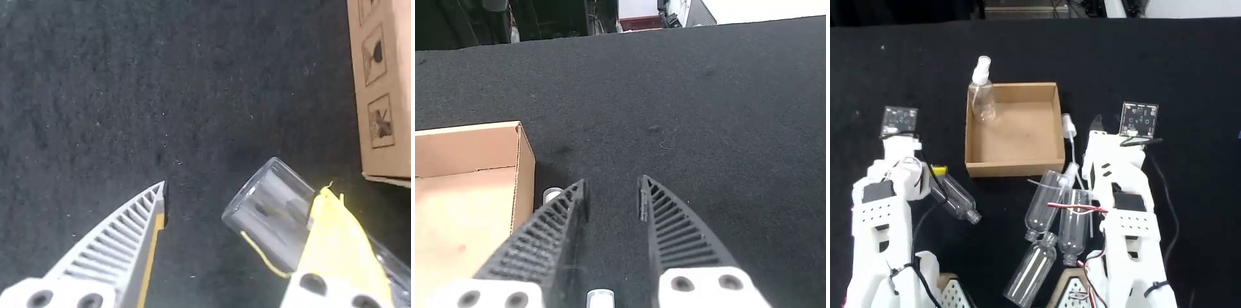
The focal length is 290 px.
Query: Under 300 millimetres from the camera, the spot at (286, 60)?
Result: Yes.
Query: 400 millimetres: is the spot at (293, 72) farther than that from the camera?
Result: No.
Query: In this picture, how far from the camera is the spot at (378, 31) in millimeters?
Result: 130 millimetres.
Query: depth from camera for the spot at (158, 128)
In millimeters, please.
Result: 180 millimetres.
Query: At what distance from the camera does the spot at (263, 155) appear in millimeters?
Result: 169 millimetres.
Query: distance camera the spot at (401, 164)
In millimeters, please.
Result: 120 millimetres.
